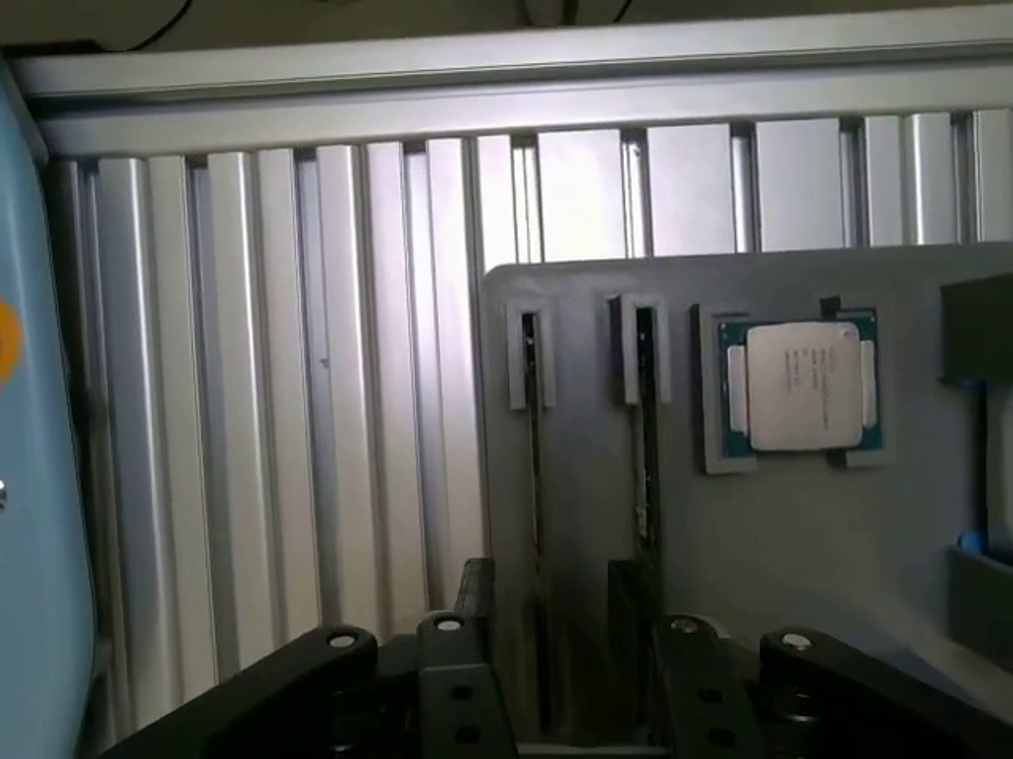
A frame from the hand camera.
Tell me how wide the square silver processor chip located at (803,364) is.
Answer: 4cm.
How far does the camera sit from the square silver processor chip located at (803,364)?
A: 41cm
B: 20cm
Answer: B
